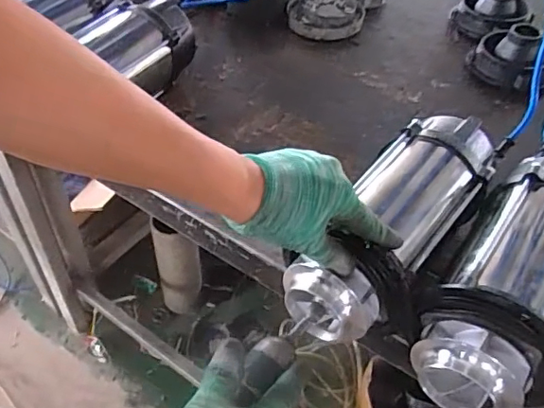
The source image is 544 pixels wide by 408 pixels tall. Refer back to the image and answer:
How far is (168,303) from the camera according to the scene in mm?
1442

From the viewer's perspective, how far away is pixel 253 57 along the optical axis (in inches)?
40.23

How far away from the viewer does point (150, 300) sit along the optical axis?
1.495m

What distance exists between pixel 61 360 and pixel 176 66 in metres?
0.956

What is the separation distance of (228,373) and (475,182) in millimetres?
359

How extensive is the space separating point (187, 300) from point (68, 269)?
32.6cm

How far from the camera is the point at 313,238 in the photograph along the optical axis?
44.5 cm

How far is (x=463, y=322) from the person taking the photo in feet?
1.536

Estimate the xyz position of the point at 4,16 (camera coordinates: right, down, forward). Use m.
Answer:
(-0.164, -0.114, 0.316)

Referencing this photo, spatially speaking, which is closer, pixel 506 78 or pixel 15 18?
pixel 15 18

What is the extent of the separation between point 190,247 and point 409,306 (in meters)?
0.855

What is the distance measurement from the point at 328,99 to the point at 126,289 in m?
0.978

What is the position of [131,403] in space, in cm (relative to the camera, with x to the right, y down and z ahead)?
(-36.8, 52.0, 130.3)

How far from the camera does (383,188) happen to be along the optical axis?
1.895 ft

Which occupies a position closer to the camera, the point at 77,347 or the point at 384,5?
the point at 384,5

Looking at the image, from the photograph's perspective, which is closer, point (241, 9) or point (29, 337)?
point (241, 9)

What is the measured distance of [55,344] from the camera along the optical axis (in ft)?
4.604

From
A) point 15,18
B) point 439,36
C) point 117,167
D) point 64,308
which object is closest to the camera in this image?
point 15,18

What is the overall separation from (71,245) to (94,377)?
14.70 inches

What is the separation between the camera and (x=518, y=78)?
89.6 cm

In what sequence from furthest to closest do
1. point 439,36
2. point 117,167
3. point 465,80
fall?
point 439,36 → point 465,80 → point 117,167

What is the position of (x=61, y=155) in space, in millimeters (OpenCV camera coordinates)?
(-143, -32, 345)

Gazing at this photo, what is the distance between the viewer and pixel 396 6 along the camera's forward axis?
44.80 inches
